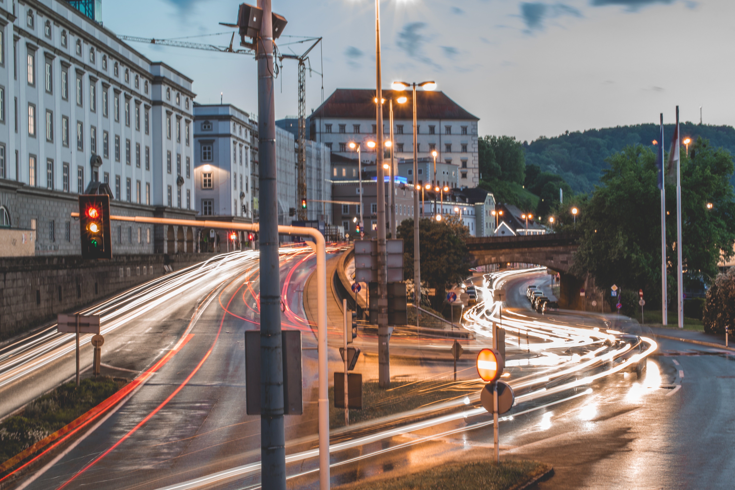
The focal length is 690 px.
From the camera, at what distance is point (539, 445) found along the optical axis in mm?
15688

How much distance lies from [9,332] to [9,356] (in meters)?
4.76

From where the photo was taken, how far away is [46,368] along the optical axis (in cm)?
2905

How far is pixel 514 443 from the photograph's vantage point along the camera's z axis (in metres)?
15.9

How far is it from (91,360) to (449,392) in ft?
56.9

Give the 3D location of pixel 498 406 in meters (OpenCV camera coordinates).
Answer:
(2.39, 2.96, 12.61)

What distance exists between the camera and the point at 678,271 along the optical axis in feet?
158

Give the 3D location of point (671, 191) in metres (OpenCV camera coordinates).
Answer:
(26.55, -4.70, 60.16)

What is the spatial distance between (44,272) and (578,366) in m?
29.9

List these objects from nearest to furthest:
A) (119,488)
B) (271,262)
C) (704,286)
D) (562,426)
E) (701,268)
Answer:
(271,262)
(119,488)
(562,426)
(701,268)
(704,286)

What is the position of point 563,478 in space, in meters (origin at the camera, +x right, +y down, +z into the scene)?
(3.70, 4.40, 13.01)

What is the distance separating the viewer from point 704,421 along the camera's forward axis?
17.8m

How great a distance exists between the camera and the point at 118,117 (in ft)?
232

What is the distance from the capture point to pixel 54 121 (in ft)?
189

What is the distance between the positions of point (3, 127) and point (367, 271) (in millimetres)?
39356

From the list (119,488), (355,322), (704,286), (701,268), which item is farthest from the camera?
(704,286)

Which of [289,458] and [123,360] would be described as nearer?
[289,458]

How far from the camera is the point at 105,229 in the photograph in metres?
11.8

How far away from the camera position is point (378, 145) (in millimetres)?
22000

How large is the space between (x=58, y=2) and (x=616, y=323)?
50.6 meters

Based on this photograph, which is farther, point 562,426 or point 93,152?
point 93,152

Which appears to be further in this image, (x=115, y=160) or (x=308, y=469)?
(x=115, y=160)

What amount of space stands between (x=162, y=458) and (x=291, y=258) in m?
58.9
